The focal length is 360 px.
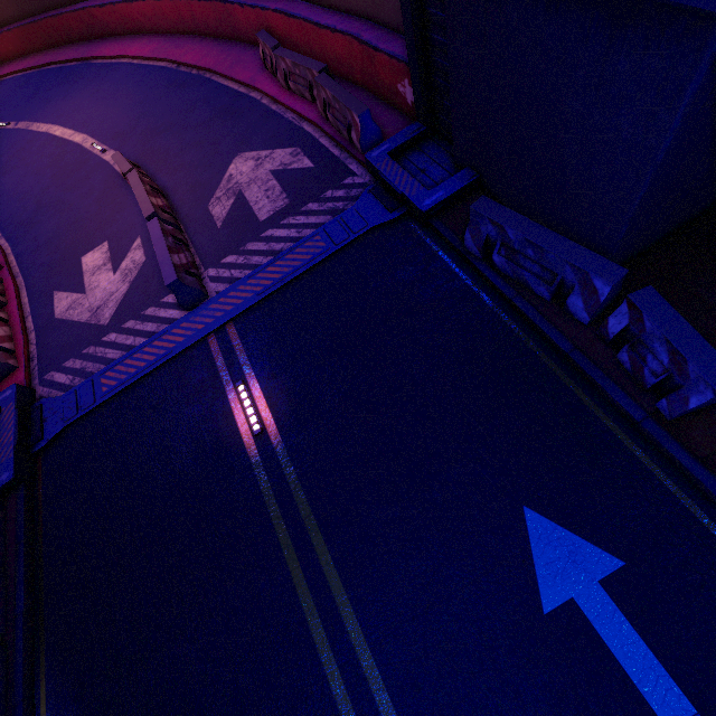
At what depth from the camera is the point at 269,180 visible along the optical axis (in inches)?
379

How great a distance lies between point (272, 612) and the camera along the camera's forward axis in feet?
17.0

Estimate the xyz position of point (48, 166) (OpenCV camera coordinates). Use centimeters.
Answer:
(-1235, -766, 1429)

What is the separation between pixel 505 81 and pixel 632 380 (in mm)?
4587

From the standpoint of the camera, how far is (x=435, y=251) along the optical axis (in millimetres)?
7055

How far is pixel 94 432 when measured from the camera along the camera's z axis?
7609mm

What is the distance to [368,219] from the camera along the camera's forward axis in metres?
7.84

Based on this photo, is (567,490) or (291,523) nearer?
(567,490)

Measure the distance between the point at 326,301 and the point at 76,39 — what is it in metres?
25.7

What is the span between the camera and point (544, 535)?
4.64 meters

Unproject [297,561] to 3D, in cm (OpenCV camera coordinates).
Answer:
(-91, 304, 537)

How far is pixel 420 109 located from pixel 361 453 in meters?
7.40

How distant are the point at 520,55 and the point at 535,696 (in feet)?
25.5

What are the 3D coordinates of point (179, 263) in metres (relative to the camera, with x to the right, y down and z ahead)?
(-4.13, -2.19, 8.28)

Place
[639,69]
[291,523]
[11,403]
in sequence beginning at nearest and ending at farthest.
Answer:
[639,69]
[291,523]
[11,403]

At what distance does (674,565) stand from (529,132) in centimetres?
594

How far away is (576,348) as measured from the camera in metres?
5.32

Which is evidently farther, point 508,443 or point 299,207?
point 299,207

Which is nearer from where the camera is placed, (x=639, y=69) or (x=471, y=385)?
(x=639, y=69)

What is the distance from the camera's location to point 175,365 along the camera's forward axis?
7762mm

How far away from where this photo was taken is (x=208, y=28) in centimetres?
1440

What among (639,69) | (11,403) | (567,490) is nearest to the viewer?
(639,69)

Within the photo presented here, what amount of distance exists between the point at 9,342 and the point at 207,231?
6.00 meters
